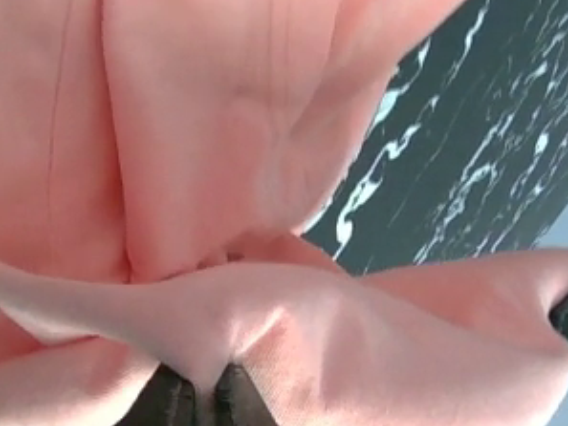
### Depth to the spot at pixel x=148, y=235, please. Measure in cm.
About 25.1 centimeters from the camera.

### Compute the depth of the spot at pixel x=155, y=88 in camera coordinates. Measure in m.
Looks like 0.238 meters.

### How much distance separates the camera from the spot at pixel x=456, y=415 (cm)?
Close to 19.2 centimeters.

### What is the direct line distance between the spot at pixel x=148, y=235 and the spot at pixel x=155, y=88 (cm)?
Estimated: 4.9 centimeters.

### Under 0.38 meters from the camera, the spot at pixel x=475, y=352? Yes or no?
Yes.

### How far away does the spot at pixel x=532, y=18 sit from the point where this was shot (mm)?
432 millimeters, roughly.

